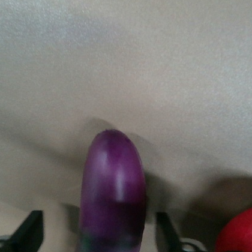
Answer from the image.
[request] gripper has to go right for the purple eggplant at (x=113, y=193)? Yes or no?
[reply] Yes
